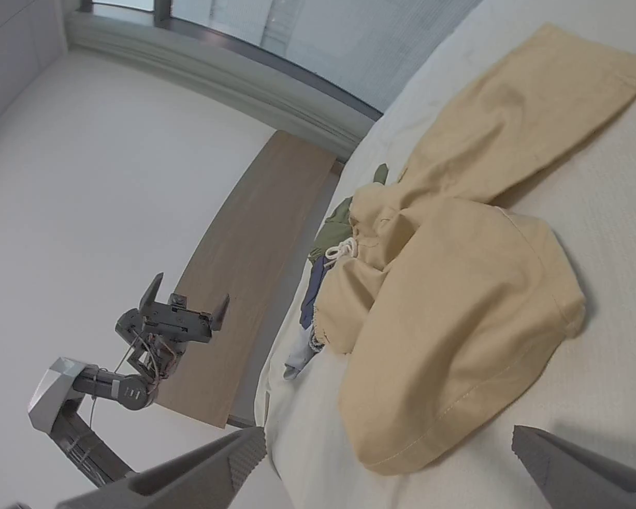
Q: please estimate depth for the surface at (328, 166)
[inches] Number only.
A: 61.4
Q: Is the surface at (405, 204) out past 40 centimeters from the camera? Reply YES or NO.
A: NO
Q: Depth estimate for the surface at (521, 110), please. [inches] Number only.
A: 7.7
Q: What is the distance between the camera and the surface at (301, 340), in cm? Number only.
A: 57.8
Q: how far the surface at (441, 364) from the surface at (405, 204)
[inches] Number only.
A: 6.9
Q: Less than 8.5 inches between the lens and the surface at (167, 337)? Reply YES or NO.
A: NO
